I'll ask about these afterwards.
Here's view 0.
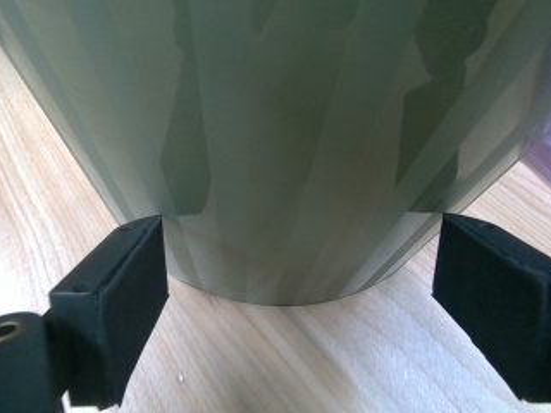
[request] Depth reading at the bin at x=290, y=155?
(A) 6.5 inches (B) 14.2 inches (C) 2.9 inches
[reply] (C) 2.9 inches
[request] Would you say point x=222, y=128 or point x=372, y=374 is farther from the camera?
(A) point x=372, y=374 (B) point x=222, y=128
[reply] (A) point x=372, y=374
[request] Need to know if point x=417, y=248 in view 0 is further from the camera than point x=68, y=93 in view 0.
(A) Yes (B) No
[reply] (A) Yes
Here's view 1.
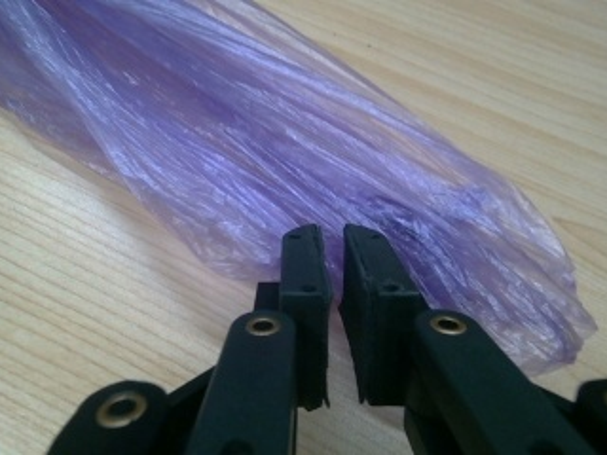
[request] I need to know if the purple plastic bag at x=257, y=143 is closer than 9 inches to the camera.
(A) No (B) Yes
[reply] (B) Yes
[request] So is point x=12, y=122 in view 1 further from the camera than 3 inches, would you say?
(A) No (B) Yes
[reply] (B) Yes
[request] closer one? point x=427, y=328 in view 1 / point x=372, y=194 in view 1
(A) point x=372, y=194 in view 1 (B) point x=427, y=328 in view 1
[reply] (B) point x=427, y=328 in view 1
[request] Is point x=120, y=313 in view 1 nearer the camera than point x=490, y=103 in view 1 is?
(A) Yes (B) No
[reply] (A) Yes
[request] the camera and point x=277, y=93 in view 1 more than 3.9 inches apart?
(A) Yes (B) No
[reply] (A) Yes
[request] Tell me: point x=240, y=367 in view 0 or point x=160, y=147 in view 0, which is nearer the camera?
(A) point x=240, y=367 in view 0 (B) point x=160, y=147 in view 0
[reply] (B) point x=160, y=147 in view 0
